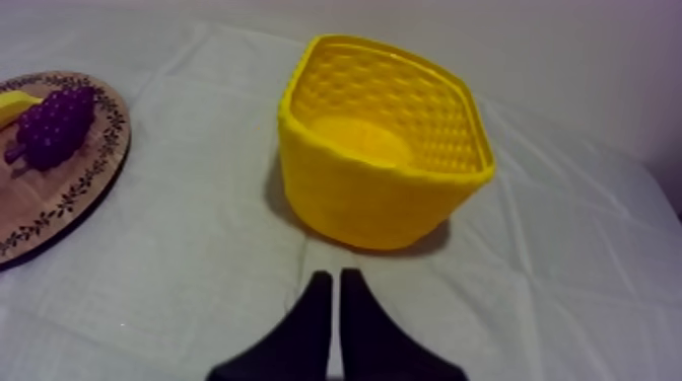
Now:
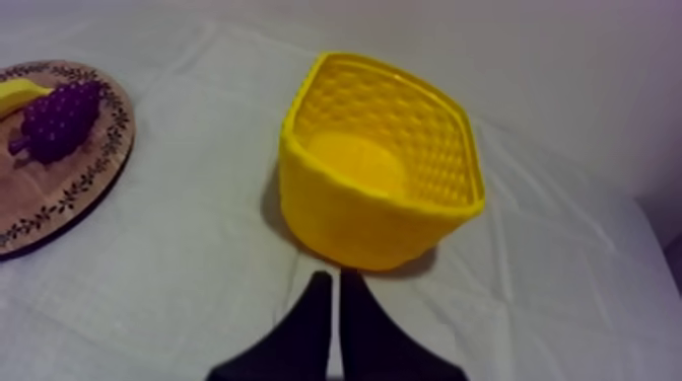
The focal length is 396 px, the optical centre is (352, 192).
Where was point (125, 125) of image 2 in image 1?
[121, 126]
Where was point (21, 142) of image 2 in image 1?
[17, 150]
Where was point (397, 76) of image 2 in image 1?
[393, 55]
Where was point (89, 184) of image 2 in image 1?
[88, 186]
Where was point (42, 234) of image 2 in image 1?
[41, 239]
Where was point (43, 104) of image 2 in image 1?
[36, 112]
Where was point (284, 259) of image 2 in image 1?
[292, 246]
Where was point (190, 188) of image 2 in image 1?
[191, 182]
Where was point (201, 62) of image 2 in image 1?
[194, 61]
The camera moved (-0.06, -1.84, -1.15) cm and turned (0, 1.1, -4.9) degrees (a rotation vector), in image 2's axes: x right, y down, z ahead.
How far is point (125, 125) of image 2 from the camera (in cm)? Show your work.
Match in image 1: (121, 126)
Lens distortion: too large to triangulate
Estimated depth ≈ 36.0 cm
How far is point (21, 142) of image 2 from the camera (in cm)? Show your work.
Match in image 1: (17, 150)
Lens distortion: too large to triangulate
Estimated depth ≈ 27.5 cm
